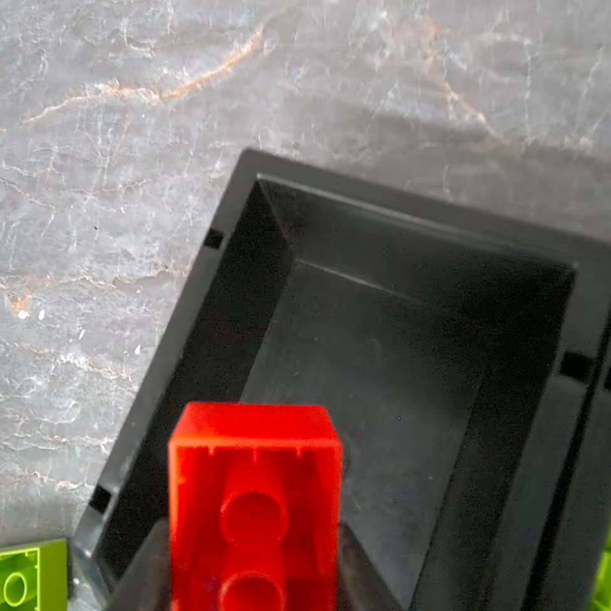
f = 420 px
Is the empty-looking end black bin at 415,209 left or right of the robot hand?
Right.
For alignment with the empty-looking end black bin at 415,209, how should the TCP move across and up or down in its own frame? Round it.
Right: 5 centimetres; up: 5 centimetres.
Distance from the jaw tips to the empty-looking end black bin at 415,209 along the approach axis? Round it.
7 centimetres.
